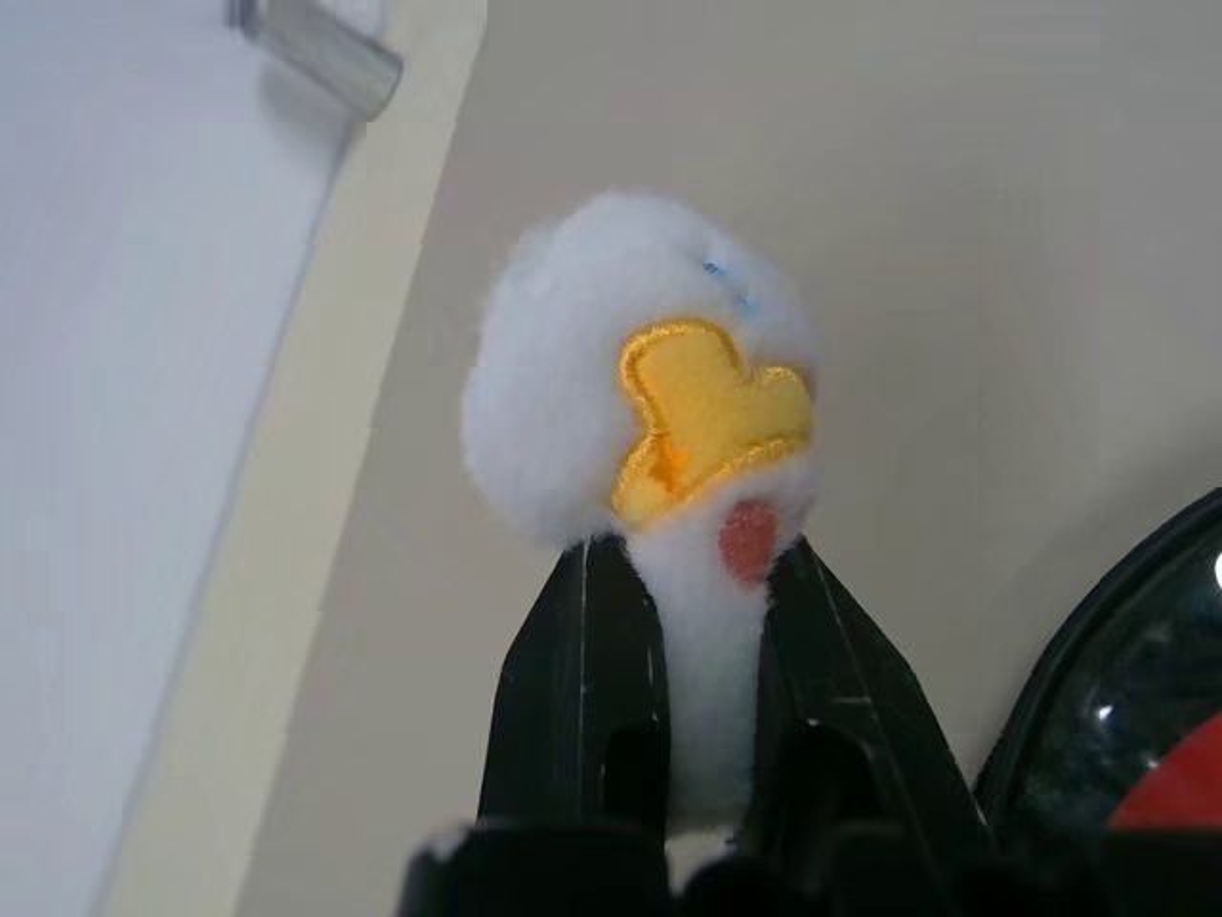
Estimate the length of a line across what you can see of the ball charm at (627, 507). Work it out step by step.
Real size ≈ 3.5 cm
Edge pixels: (473, 476), (792, 542)
Size in the image = sqrt((792 - 473)^2 + (542 - 476)^2) = 326 px
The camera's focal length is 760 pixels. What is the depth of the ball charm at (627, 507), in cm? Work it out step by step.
Depth = focal length * real size / size in the image = 760 * 3.5 / 326 = 8.2 cm
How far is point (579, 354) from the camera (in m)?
0.077
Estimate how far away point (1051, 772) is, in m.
0.131
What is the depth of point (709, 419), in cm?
7.2
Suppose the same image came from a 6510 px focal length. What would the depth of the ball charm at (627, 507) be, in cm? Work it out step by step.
Depth = focal length * real size / size in the image = 6510 * 3.5 / 326 = 69.9 cm
